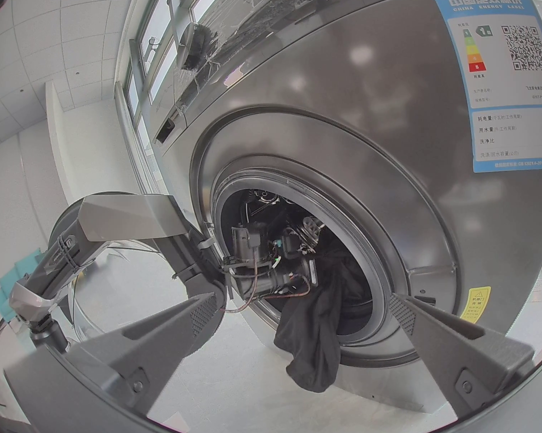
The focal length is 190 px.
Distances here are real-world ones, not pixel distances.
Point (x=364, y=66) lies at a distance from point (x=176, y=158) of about 0.351 m.
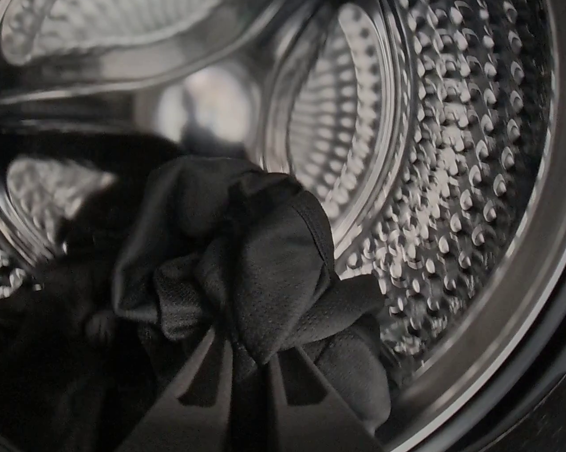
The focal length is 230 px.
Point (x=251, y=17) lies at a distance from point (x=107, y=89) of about 0.128 m.
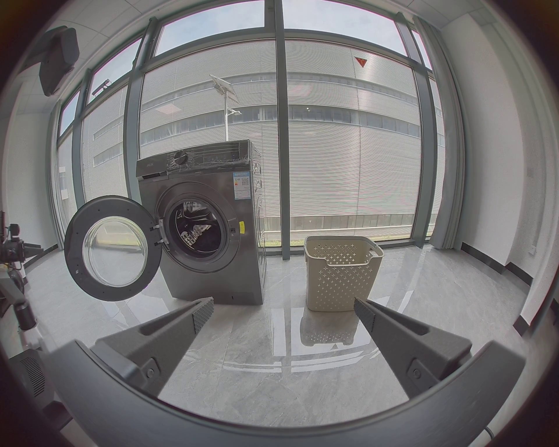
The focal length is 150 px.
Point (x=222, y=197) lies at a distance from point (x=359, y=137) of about 1.192 m.
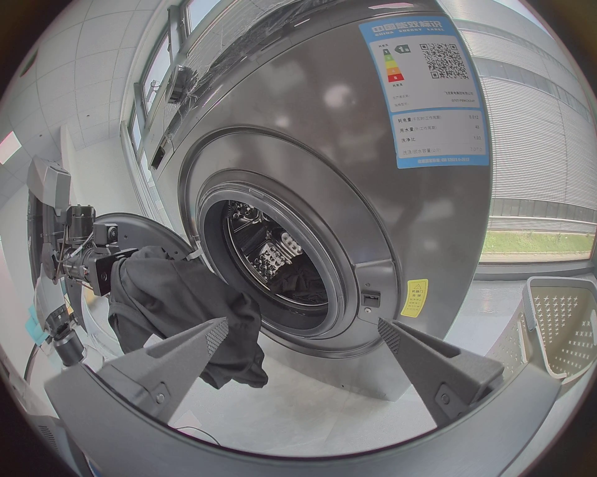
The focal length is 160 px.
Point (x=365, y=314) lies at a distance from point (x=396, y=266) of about 0.089 m.
